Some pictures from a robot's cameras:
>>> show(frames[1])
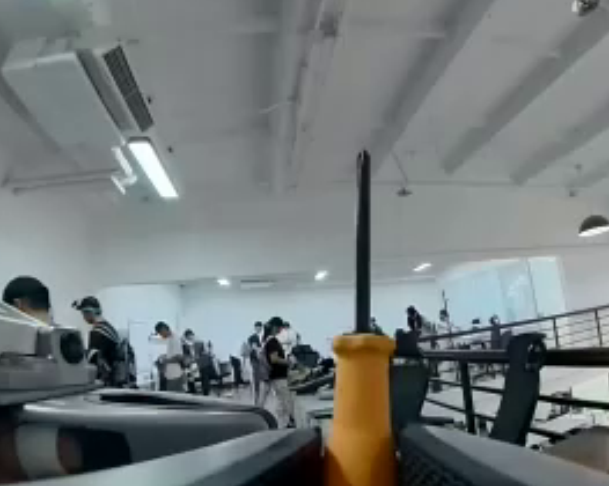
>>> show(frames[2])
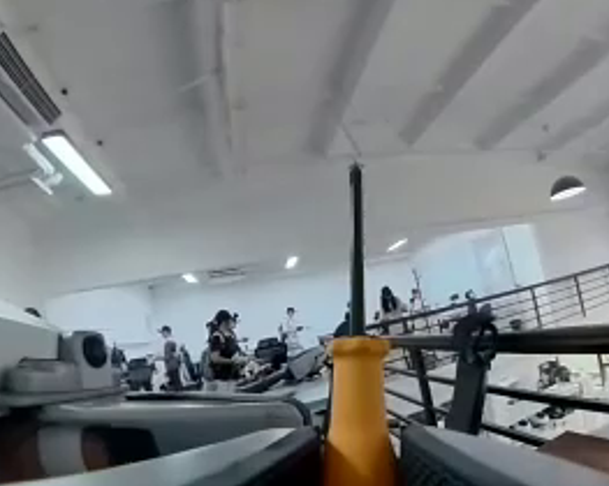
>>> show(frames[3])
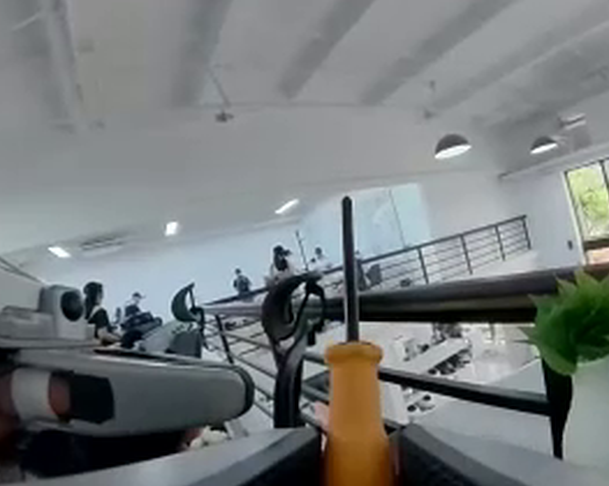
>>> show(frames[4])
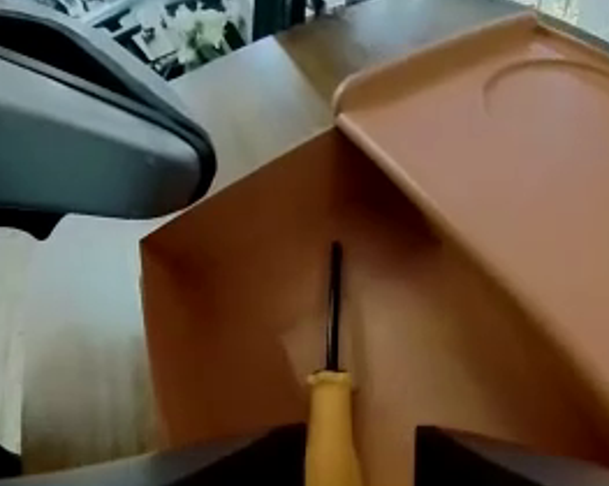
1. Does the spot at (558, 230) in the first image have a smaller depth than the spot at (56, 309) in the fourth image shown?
no
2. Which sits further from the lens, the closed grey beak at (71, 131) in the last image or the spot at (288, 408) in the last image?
the spot at (288, 408) in the last image
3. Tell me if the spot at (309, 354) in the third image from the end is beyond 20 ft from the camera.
no
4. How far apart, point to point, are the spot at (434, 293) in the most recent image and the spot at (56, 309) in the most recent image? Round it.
around 1 ft
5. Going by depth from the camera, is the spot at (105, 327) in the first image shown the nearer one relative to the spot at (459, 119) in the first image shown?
yes
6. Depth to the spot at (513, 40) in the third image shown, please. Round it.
around 14 ft
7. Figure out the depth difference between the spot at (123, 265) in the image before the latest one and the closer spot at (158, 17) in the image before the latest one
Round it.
around 7 ft
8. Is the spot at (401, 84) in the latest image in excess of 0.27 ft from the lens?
yes
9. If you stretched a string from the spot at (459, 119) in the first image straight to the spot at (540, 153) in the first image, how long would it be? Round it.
around 7 ft
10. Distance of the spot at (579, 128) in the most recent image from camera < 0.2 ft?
no
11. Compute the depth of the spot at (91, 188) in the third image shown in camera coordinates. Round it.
around 14 ft
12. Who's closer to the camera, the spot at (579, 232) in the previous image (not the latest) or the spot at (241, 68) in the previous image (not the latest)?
the spot at (241, 68) in the previous image (not the latest)
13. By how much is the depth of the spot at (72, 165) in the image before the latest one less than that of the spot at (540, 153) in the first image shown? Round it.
3 ft
